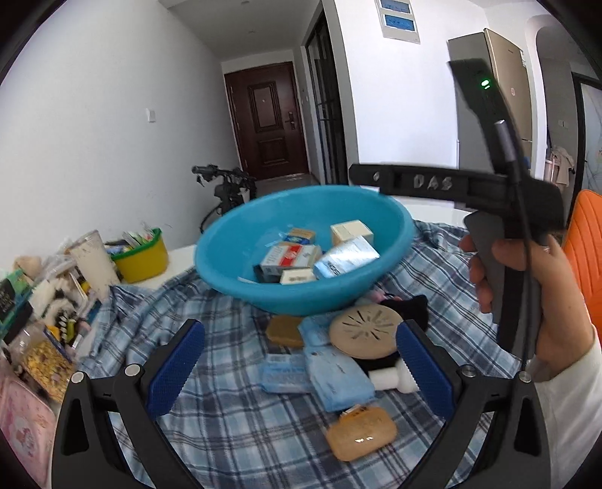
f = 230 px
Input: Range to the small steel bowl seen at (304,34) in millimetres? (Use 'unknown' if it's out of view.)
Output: unknown
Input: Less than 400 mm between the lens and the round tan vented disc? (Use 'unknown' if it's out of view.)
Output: Yes.
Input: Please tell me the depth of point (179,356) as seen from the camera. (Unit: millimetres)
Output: 79
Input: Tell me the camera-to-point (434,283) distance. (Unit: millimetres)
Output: 320
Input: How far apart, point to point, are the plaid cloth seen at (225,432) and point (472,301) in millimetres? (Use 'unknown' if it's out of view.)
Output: 377
